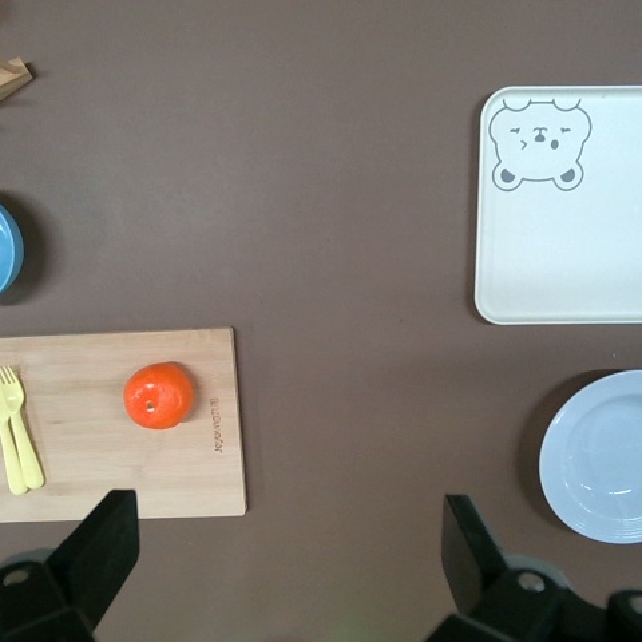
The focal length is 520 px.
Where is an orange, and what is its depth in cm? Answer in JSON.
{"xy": [159, 396], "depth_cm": 56.7}
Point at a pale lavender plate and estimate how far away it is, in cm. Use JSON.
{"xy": [631, 456], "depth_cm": 64.2}
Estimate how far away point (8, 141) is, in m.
0.590
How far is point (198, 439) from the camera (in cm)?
63.4
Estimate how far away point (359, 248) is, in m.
0.608
